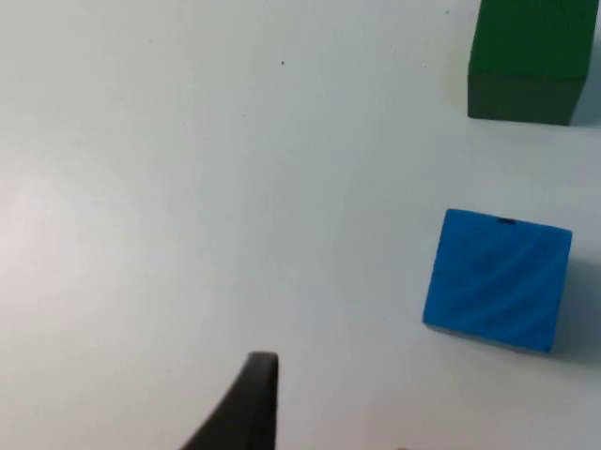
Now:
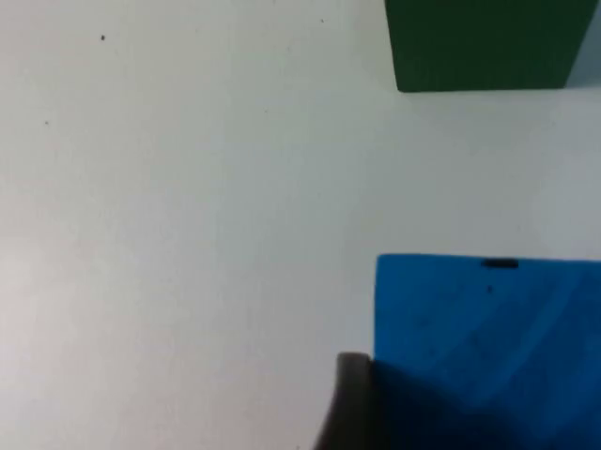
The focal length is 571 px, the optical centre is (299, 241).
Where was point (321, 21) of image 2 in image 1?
[425, 64]
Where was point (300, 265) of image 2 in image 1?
[398, 218]
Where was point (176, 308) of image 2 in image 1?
[319, 237]
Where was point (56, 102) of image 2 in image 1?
[245, 101]
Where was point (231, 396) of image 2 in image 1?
[350, 290]
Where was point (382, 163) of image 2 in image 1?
[456, 160]
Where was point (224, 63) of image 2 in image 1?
[359, 85]
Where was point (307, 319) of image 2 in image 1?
[400, 250]
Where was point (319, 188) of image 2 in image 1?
[414, 172]
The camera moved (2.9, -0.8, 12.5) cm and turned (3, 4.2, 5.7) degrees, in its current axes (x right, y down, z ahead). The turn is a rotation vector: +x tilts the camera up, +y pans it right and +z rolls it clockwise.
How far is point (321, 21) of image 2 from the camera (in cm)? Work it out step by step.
Match in image 1: (425, 64)
Lens distortion: small
Without the rotation = (425, 64) rotated by (-3, -4.2, -5.7) degrees = (364, 89)
Shift in y = 89 - 21 = 68 px
Pixels from centre = 89 - 241 = -152 px
Depth = (focal length * move down - pixels from centre * move ahead) / shift = (571 * (-0.8) - (-152) * 12.5) / 68 = (-456.8 - (-1900)) / 68 = 1443.2 / 68 = 21.2 cm
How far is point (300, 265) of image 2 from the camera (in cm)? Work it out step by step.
Match in image 1: (398, 218)
Lens distortion: small
Without the rotation = (398, 218) rotated by (-3, -4.2, -5.7) degrees = (354, 240)
Shift in x = 354 - 300 = 54 px
Pixels from centre = 354 - 299 = 55 px
Depth = (focal length * move right - pixels from centre * move ahead) / shift = (571 * 2.9 - 55 * 12.5) / 54 = (1655.9 - 687.5) / 54 = 968.4 / 54 = 17.9 cm
